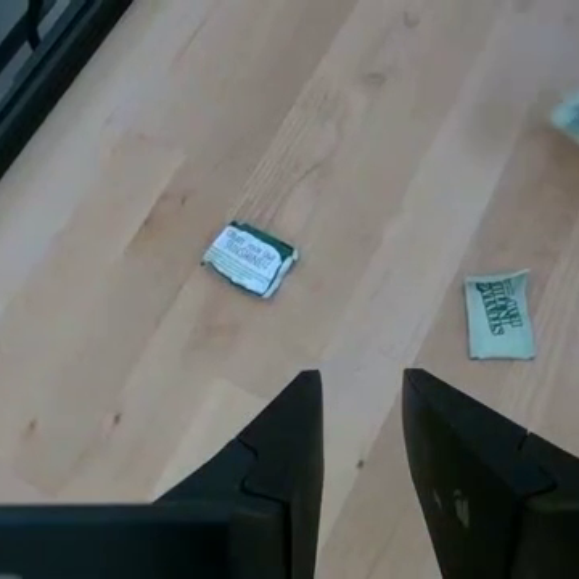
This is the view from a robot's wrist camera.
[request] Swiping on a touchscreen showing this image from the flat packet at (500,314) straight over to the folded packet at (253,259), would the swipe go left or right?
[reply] left
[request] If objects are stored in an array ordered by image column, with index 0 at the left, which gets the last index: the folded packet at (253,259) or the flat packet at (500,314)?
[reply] the flat packet
